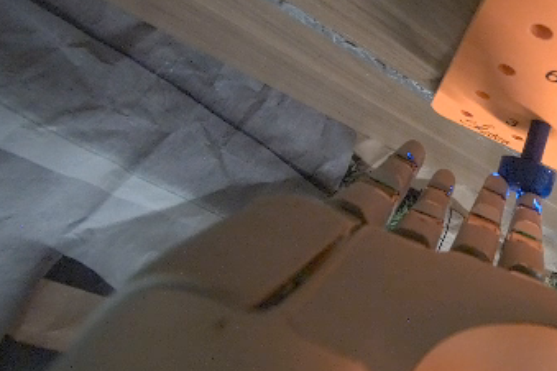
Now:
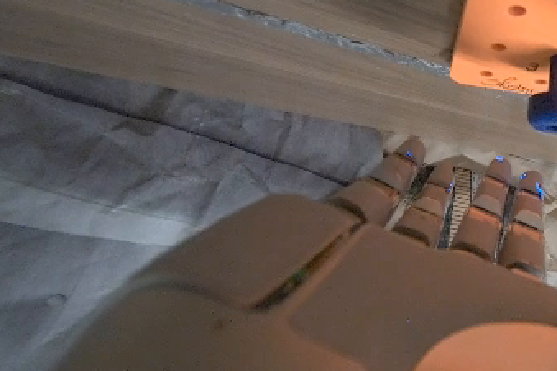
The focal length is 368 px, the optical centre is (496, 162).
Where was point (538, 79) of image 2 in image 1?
[515, 135]
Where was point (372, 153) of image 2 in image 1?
[341, 151]
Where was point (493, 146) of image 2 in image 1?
[466, 181]
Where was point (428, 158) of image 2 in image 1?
hidden
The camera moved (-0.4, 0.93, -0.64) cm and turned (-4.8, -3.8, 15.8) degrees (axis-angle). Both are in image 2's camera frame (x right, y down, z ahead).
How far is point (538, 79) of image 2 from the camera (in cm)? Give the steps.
Same point in image 1: (515, 135)
Lens distortion: small, but non-square pixels can throw off triangulation
Estimated depth ≈ 25.7 cm
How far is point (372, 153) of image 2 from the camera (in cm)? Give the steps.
Same point in image 1: (341, 151)
Lens distortion: small
With the camera's turn undone = (341, 151) rotated by (4.8, 3.8, -15.8) degrees = (367, 159)
Parallax in y = 159 - 153 = 6 px, too small to triangulate
Estimated depth ≈ 51.0 cm
